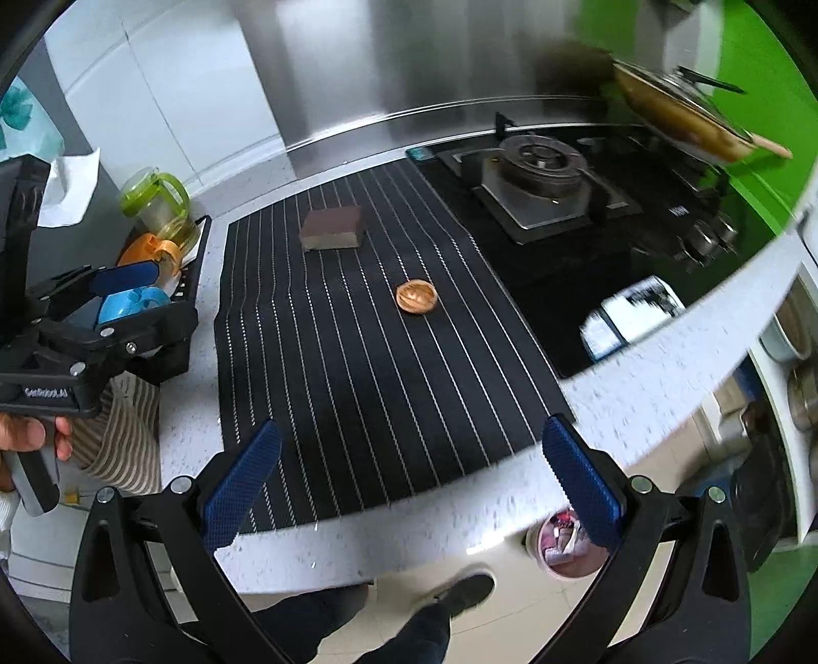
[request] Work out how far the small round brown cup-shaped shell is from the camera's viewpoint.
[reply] 282 mm
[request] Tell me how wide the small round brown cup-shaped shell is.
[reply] 38 mm
